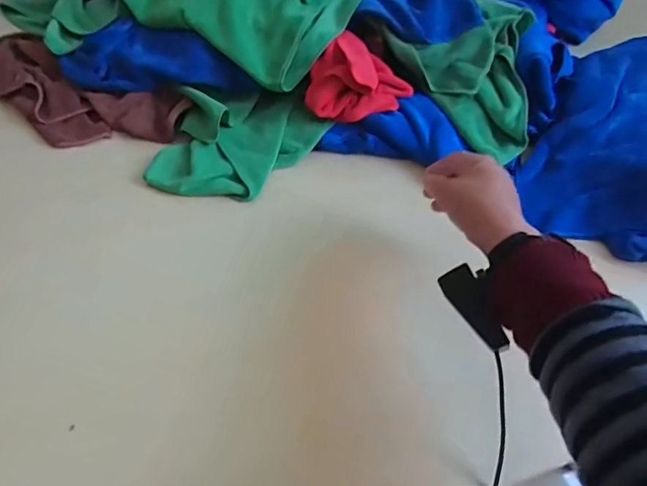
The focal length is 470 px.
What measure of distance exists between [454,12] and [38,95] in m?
0.58

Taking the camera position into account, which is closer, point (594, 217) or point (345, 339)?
point (345, 339)

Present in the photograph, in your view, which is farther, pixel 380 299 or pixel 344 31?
pixel 344 31

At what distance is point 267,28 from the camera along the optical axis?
63.1 centimetres

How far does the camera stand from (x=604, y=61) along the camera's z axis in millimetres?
674

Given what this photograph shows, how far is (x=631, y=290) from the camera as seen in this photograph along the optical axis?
20.62 inches

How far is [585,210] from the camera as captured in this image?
1.811 ft

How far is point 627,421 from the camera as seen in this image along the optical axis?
0.24 m

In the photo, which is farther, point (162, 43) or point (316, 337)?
point (162, 43)

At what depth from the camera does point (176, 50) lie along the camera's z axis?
645 mm

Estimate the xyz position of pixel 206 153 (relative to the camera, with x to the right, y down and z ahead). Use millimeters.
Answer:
(-144, -110, 582)

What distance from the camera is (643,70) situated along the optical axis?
659 mm

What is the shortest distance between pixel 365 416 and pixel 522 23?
562mm

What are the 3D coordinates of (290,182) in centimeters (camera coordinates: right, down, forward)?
(-4.0, -7.3, 57.6)

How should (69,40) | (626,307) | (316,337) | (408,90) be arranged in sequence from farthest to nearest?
(69,40)
(408,90)
(316,337)
(626,307)

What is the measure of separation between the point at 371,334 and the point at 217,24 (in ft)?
1.47

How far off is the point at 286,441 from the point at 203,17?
527 mm

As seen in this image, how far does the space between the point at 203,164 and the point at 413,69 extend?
0.998ft

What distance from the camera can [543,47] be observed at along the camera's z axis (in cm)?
63.7

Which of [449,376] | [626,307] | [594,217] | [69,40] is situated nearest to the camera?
[626,307]

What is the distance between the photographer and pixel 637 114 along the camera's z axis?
59.8 centimetres

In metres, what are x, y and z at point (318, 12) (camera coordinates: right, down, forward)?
(-0.008, -0.319, 0.653)

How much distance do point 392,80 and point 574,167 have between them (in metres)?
0.25
